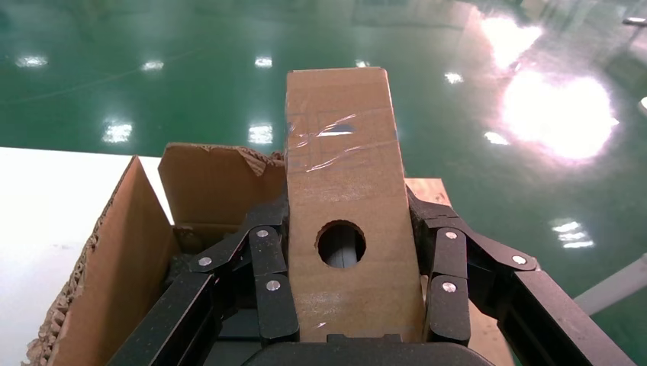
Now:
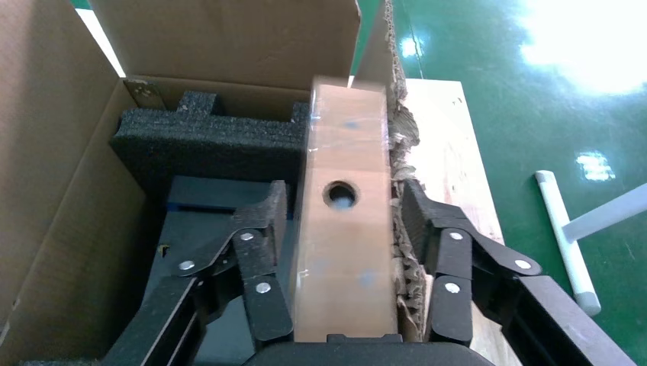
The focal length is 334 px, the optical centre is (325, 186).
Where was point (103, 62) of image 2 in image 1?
[164, 222]
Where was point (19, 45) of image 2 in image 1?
[119, 232]
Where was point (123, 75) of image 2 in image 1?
[173, 223]
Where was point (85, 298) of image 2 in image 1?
out of view
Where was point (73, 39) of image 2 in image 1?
[146, 210]
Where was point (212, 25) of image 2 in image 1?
[253, 187]
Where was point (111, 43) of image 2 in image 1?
[167, 202]
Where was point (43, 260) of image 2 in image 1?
out of view
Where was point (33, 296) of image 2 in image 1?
out of view
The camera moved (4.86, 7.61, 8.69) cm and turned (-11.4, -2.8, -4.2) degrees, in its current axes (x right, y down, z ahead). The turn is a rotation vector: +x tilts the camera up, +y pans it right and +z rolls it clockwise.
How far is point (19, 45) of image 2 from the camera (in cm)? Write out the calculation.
Match in image 1: (119, 232)
Lens distortion: small
Without the rotation = (119, 232) rotated by (11.4, 2.8, 4.2) degrees = (141, 151)
Parallax in x = 141 - 19 = 122 px
Pixels from centre = 141 - 325 = -184 px
Depth = (focal length · move right - pixels from centre · move ahead) / parallax = (334 · 4.86 - (-184) · 8.69) / 122 = (1623.24 - (-1598.96)) / 122 = 3222.2 / 122 = 26.4 cm
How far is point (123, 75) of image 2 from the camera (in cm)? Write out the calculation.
Match in image 1: (173, 223)
Lens distortion: small
Without the rotation = (173, 223) rotated by (11.4, 2.8, 4.2) degrees = (192, 146)
Parallax in y = 146 - 75 = 71 px
Pixels from centre = 146 - 186 = -40 px
Depth = (focal length · move down - pixels from centre · move ahead) / parallax = (334 · 7.61 - (-40) · 8.69) / 71 = (2541.74 - (-347.6)) / 71 = 2889.34 / 71 = 40.7 cm
